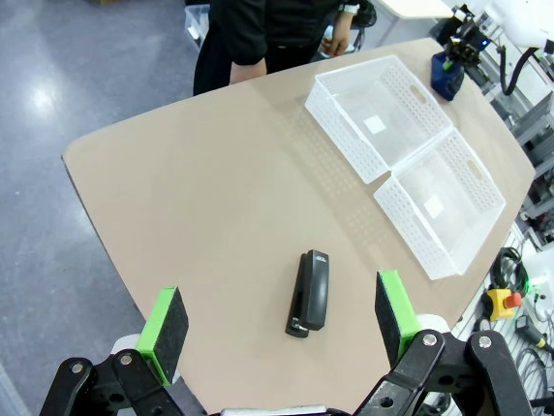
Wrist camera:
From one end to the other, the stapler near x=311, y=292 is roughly 121 millimeters.
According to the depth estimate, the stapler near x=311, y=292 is 434 millimeters from the camera.
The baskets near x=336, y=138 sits 621 millimeters from the camera.
